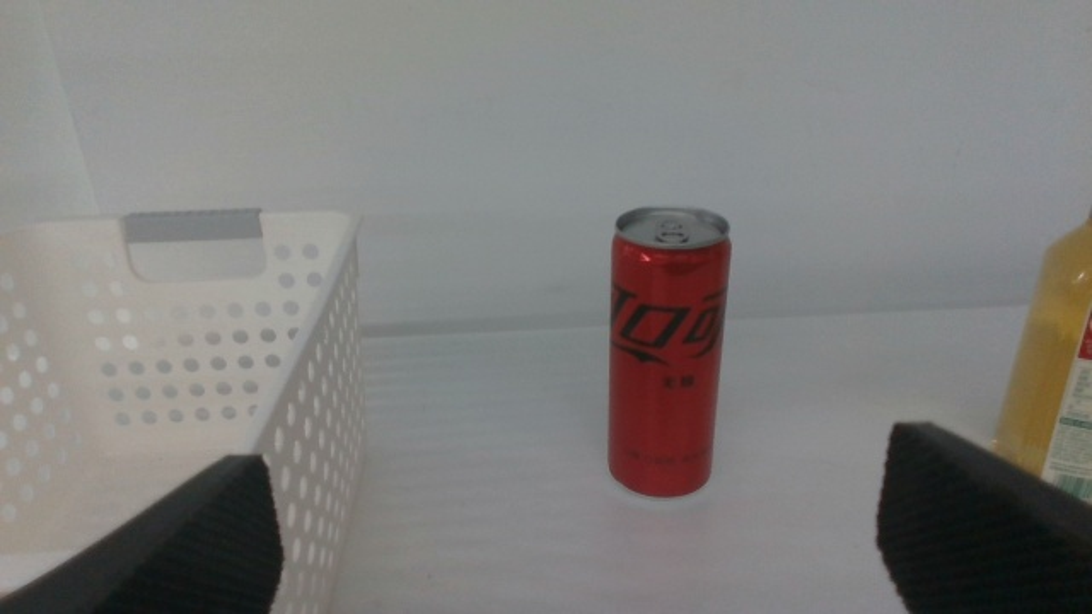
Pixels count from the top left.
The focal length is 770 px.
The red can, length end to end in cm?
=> 14.8 cm
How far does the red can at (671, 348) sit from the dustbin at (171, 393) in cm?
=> 27.5 cm
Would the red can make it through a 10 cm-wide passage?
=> yes
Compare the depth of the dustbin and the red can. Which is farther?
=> the dustbin
